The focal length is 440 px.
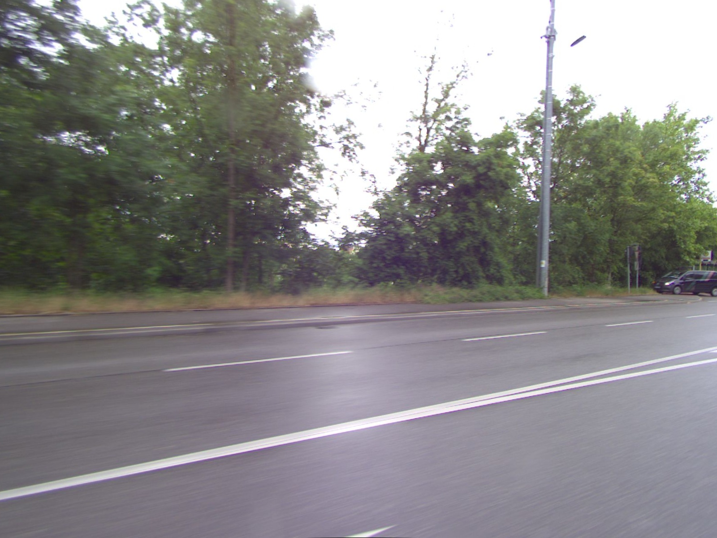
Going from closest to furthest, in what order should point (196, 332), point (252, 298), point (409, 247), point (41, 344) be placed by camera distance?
point (41, 344), point (196, 332), point (252, 298), point (409, 247)

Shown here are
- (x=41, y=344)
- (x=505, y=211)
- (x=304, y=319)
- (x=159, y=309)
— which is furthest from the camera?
(x=505, y=211)

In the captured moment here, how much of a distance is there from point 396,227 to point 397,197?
1.29 metres

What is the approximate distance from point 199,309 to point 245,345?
4816mm

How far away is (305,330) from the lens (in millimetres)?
9911

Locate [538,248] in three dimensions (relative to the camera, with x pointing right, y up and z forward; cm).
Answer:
(906, 99, 2208)

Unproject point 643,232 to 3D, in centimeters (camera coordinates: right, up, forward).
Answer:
(2153, 261, 3316)

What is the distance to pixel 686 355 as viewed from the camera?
25.8 ft

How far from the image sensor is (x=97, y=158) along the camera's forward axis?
38.5 ft

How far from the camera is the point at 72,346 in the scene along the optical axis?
25.3ft

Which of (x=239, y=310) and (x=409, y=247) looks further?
(x=409, y=247)

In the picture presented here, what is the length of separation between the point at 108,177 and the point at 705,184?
1850 inches

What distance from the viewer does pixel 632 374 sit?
21.1 ft

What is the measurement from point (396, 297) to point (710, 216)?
38.1m

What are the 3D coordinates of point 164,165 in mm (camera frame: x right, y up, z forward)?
(-5348, 2744, 12261)

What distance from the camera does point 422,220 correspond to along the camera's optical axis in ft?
62.7

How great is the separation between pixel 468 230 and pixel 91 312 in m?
14.8

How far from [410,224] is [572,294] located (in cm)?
953

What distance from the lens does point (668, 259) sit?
37.3m

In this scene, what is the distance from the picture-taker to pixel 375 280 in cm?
1824

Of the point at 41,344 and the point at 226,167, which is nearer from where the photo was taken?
the point at 41,344

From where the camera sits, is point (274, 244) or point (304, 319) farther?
point (274, 244)

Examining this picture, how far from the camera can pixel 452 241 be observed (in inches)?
765
